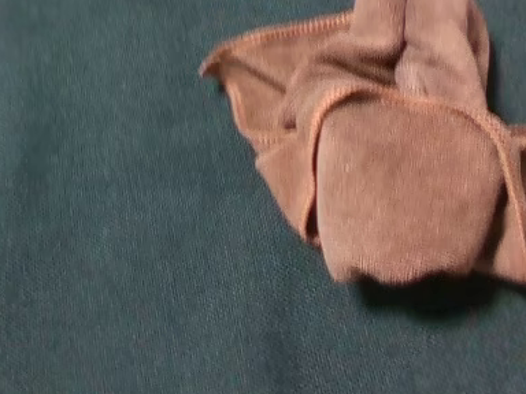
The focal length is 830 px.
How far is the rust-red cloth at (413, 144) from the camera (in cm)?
35.4
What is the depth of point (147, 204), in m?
0.40
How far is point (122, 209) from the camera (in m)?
0.40
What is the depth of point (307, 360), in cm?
34.9
